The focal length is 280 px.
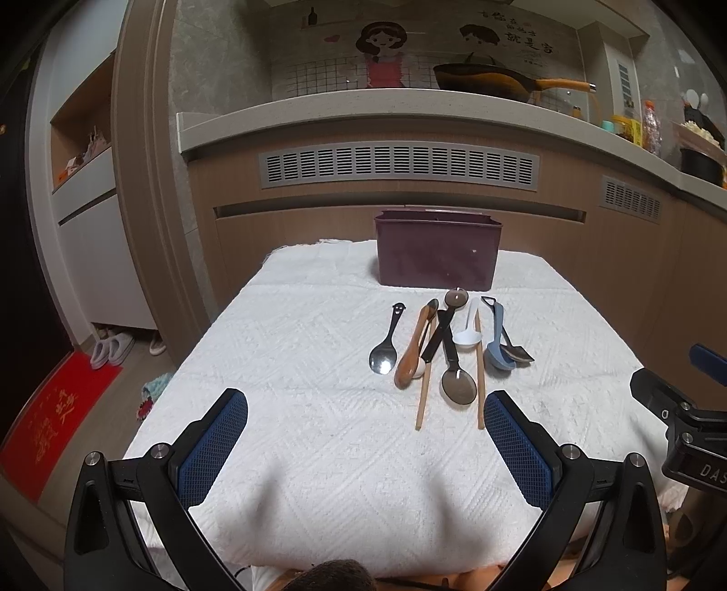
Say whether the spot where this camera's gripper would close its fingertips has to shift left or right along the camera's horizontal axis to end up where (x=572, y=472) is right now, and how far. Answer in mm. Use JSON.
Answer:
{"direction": "right", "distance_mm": 59}

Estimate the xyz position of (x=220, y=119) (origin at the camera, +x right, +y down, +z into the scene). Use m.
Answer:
(-0.305, -0.396, 0.433)

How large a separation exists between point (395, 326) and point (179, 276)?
0.51 metres

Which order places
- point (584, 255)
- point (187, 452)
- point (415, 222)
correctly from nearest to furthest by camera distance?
point (187, 452), point (415, 222), point (584, 255)

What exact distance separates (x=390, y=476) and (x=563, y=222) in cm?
62.6

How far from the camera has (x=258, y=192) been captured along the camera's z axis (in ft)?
1.78

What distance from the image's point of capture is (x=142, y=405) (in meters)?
0.76

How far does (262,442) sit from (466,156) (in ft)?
1.85

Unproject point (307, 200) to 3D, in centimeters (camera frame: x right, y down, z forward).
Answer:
(-12.0, -22.7, 55.4)

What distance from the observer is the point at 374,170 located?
50.3cm

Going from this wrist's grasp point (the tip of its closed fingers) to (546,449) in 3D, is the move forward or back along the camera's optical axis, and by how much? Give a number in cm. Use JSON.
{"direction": "back", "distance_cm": 6.7}

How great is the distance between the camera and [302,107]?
423 mm

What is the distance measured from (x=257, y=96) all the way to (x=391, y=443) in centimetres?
111.7

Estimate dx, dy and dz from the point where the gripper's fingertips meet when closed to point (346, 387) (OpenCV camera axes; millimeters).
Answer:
(-17, 41, 125)

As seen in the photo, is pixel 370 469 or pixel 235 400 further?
pixel 370 469

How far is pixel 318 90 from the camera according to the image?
0.84 m

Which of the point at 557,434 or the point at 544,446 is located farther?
the point at 557,434

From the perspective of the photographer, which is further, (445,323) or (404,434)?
(445,323)

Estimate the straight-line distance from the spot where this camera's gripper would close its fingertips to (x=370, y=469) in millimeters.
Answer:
99

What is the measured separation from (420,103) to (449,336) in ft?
1.36

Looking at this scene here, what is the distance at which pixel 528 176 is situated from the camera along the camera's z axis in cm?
46.4

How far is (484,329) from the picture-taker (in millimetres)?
323

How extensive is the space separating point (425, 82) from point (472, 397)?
1.10 meters

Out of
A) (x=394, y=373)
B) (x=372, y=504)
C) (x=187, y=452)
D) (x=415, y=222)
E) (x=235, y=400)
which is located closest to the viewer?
(x=187, y=452)

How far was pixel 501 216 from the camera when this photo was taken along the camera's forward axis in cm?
51.8

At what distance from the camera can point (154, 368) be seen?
949 mm

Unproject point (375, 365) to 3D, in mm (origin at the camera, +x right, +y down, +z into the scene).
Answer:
(11, 59, 280)
